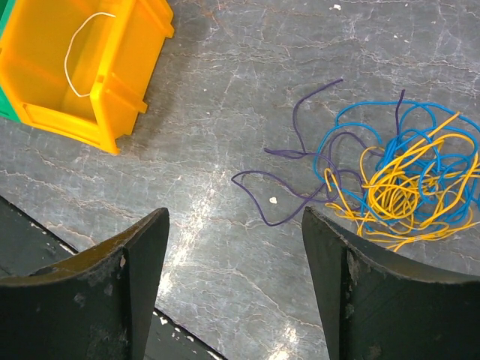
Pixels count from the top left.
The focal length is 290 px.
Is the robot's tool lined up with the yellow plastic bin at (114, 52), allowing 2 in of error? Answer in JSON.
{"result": false}

